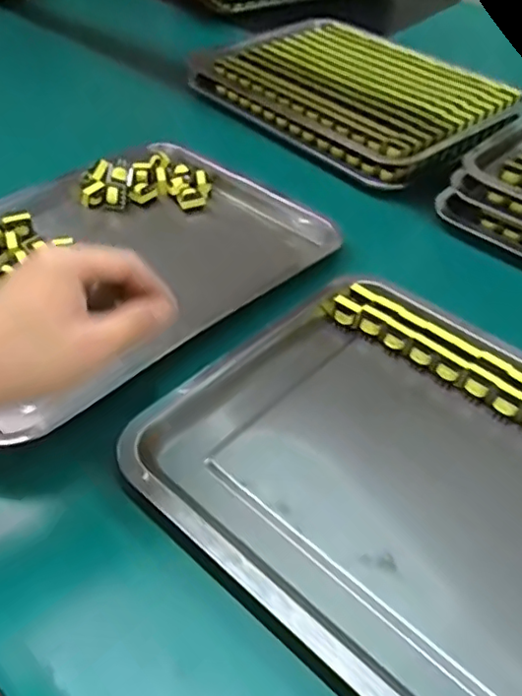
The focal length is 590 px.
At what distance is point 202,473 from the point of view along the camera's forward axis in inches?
15.71

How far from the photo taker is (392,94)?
729 millimetres

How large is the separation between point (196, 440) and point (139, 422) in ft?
0.136

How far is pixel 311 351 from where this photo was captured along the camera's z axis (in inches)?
18.89

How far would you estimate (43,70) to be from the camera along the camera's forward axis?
4.370 feet

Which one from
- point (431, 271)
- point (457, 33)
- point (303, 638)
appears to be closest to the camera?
point (303, 638)

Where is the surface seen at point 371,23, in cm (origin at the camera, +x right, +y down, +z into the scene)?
(22.2, -65.2, 120.5)

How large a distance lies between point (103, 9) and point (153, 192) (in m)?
0.854

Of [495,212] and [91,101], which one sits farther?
[91,101]

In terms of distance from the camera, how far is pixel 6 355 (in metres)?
0.293

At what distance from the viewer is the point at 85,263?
309mm

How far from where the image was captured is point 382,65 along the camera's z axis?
2.612ft

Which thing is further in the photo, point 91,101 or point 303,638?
point 91,101

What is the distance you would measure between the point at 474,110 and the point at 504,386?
0.424 metres

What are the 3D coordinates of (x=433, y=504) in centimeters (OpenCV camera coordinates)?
(12.5, 11.3, 42.5)

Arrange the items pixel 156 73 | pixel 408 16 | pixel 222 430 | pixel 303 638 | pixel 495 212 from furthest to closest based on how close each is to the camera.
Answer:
pixel 156 73, pixel 408 16, pixel 495 212, pixel 222 430, pixel 303 638

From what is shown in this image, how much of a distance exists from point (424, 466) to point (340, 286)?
0.560ft

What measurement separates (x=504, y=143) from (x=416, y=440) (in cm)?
37.0

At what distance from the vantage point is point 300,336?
1.597ft

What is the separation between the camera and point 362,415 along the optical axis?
45.8 centimetres

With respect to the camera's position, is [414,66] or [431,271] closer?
[431,271]

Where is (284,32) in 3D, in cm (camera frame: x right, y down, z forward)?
(3.4, -46.9, 89.3)

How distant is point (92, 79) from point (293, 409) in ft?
4.011
